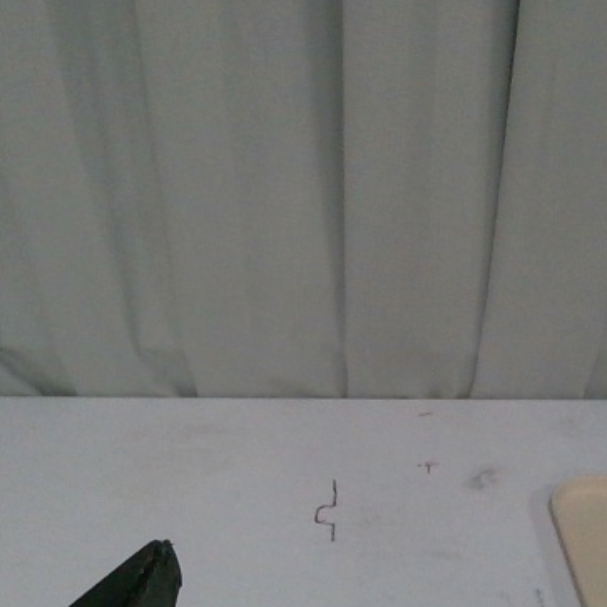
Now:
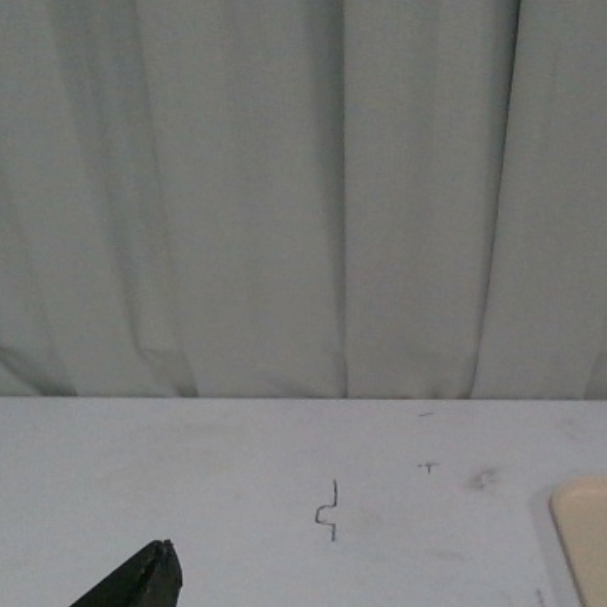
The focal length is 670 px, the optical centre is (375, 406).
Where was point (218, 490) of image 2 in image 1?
[217, 490]
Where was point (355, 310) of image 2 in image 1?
[354, 309]
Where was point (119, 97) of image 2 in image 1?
[118, 97]
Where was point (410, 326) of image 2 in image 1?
[409, 326]
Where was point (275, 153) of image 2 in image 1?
[273, 152]
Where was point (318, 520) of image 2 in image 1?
[318, 520]
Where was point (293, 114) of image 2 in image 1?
[292, 114]
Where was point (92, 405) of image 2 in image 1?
[92, 405]
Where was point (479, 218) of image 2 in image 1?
[478, 217]
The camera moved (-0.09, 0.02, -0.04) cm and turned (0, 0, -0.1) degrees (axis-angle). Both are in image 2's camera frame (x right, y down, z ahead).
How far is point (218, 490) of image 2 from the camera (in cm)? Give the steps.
In image 1: (217, 490)
Lens distortion: small
With the camera's turn undone = (217, 490) rotated by (0, 0, 0.1) degrees = (217, 490)
Disparity in x = 217 - 218 = -1 px, too small to triangulate
Depth ≈ 52.4 cm
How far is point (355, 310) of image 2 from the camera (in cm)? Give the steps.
In image 1: (354, 309)
Lens distortion: small
With the camera's turn undone = (354, 309) rotated by (0, 0, 0.1) degrees = (354, 309)
Disparity in x = 354 - 355 = -1 px, too small to triangulate
Depth ≈ 57.1 cm
